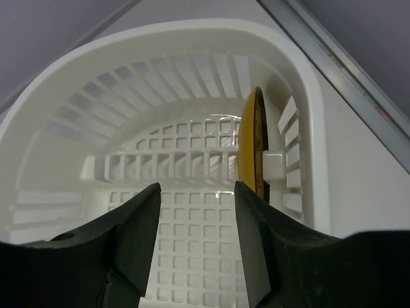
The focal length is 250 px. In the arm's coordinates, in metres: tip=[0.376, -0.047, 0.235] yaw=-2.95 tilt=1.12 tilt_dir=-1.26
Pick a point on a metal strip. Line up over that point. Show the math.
Metal strip: pixel (332, 64)
Spot straight below the gripper: (241, 203)
Error right in the image: about 0.137 m
Error up in the image: about 0.189 m
Image right, in the arm's axes = (cos(yaw), sin(yaw)) = (cos(-2.95), sin(-2.95)) = (-0.982, -0.190)
Image up, in the arm's axes = (-sin(yaw), cos(yaw)) = (0.190, -0.982)
Move = error right * image right + error up * image up = 0.137 * (-0.982, -0.190) + 0.189 * (0.190, -0.982) = (-0.099, -0.212) m
Target = tip + move = (0.376, -0.047) + (-0.099, -0.212) = (0.277, -0.259) m
Distance to move = sqrt((-0.099)^2 + (-0.212)^2) = 0.234 m
Lined up to begin with (within 0.02 m)? 0.234 >= 0.02, so no
